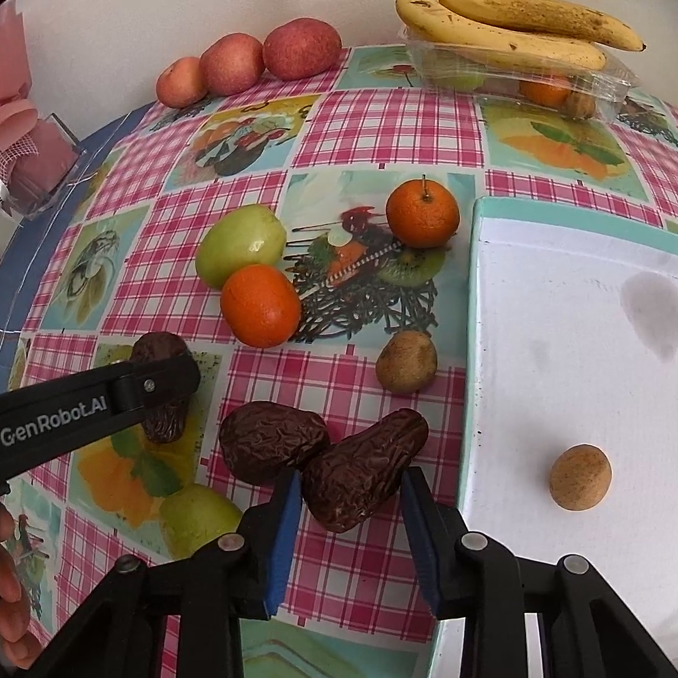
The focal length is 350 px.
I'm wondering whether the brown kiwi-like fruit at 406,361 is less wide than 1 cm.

no

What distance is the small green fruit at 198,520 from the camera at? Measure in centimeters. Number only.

12

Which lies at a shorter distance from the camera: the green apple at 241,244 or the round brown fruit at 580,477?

round brown fruit

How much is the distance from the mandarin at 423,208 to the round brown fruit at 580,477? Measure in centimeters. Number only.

13

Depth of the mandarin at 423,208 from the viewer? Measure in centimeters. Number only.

14

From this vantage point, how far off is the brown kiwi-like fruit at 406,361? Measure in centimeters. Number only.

13

